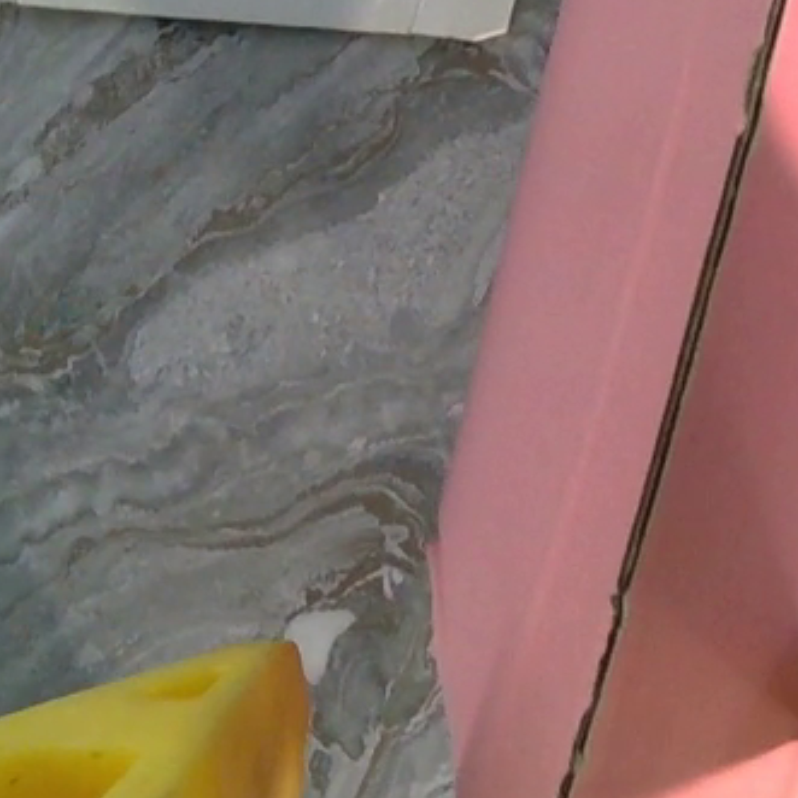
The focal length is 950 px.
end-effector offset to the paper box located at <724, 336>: 0.6 in to the right, 1.4 in up, 0.4 in forward
